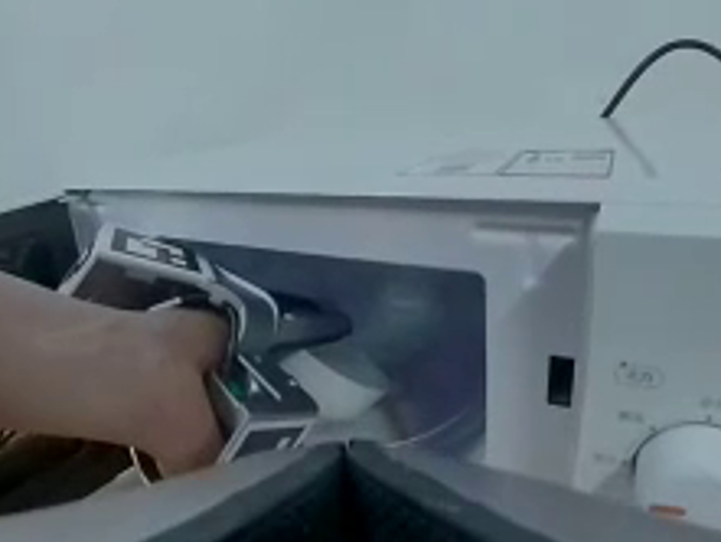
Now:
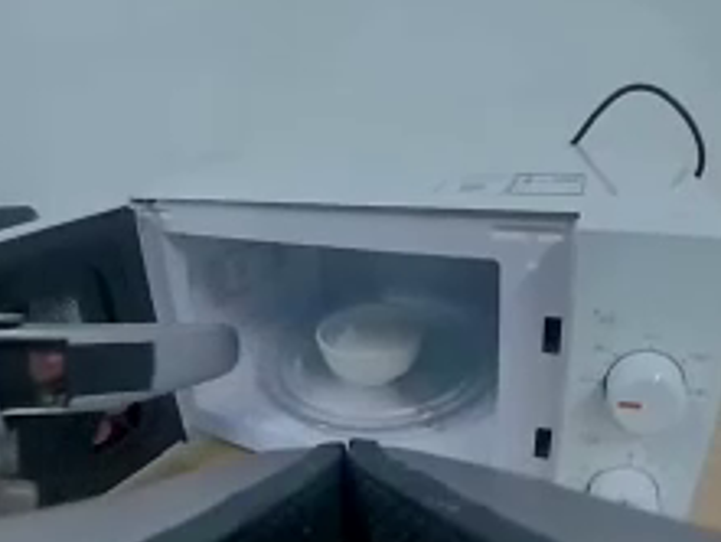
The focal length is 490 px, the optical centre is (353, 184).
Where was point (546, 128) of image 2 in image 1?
[578, 106]
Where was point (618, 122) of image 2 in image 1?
[659, 86]
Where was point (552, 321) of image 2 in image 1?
[560, 360]
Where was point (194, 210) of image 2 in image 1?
[133, 203]
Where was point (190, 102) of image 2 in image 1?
[196, 89]
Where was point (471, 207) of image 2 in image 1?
[442, 196]
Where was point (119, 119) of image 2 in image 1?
[127, 109]
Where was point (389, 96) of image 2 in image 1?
[401, 74]
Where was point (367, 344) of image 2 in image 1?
[346, 363]
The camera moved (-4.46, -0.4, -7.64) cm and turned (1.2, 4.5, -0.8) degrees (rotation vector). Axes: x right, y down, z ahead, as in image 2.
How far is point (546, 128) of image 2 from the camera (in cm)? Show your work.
In image 1: (578, 106)
Lens distortion: too large to triangulate
Depth ≈ 74.7 cm
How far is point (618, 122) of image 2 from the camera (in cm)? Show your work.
In image 1: (659, 86)
Lens distortion: too large to triangulate
Depth ≈ 69.6 cm
